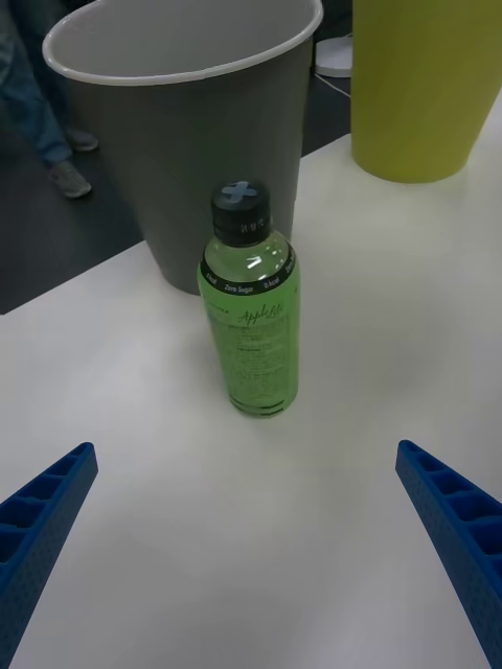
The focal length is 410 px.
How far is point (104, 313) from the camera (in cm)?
44.4
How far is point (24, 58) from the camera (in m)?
1.578
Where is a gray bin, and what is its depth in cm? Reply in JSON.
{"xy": [169, 106], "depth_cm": 26.2}
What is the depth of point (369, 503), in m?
0.307
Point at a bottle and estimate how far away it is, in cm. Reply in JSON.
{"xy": [248, 284], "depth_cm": 22.4}
